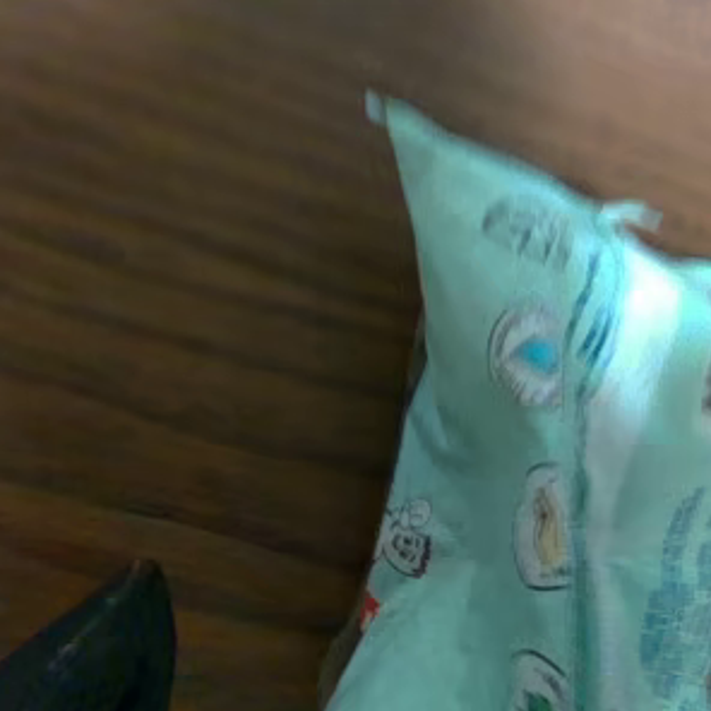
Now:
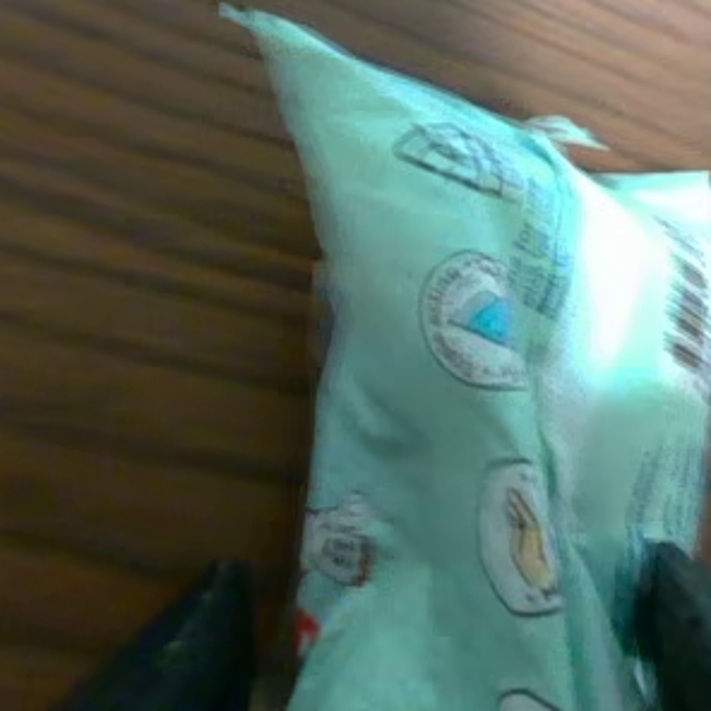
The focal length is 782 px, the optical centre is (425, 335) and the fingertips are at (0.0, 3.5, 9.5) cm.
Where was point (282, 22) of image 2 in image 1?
[408, 111]
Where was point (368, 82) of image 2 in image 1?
[468, 167]
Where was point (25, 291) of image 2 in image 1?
[212, 322]
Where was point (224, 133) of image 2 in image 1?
[371, 191]
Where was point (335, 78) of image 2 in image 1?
[443, 162]
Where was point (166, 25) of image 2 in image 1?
[323, 105]
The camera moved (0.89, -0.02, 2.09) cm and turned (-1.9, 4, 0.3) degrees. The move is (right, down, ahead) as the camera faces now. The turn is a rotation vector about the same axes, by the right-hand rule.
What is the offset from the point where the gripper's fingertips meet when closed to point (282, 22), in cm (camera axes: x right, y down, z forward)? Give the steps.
Match in image 1: (408, 111)
Lens distortion: small
Without the rotation = (408, 111) rotated by (1.9, -4, -0.3) degrees = (351, 82)
Disparity in x = 351 - 282 = 69 px
Pixels from centre = 351 - 425 = -74 px
Depth = (focal length · move right - pixels from centre · move ahead) / disparity = (782 · 0.89 - (-74) · 2.09) / 69 = (695.98 - (-154.66)) / 69 = 850.64 / 69 = 12.3 cm
Right of the camera = (x - centre x) · depth / focal length = (282 - 425) · 12.3 / 782 = -2.2 cm
Down from the camera = (y - centre y) · depth / focal length = (22 - 335) · 12.3 / 782 = -4.9 cm
Offset = (right, down, depth) - fingertips = (-2.2, -4.9, 12.3) - (0.0, 3.5, 9.5) = (-2.2, -8.4, 2.8) cm
If I closed now, would that point be between the fingertips? no
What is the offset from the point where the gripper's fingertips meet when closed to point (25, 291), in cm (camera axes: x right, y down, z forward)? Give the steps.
Match in image 1: (212, 322)
Lens distortion: small
Without the rotation = (212, 322) rotated by (1.9, -4, -0.3) degrees = (152, 297)
Disparity in x = 152 - 25 = 127 px
Pixels from centre = 152 - 425 = -273 px
Depth = (focal length · move right - pixels from centre · move ahead) / disparity = (782 · 0.89 - (-273) · 2.09) / 127 = (695.98 - (-570.57)) / 127 = 1266.55 / 127 = 10.0 cm
Right of the camera = (x - centre x) · depth / focal length = (25 - 425) · 10.0 / 782 = -5.1 cm
Down from the camera = (y - centre y) · depth / focal length = (291 - 335) · 10.0 / 782 = -0.6 cm
Offset = (right, down, depth) - fingertips = (-5.1, -0.6, 10.0) - (0.0, 3.5, 9.5) = (-5.1, -4.1, 0.5) cm
If I closed now, would that point be between the fingertips? no
